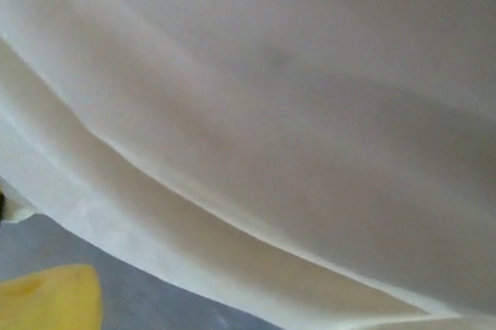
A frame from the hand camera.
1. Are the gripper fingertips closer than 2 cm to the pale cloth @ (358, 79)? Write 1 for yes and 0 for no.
0
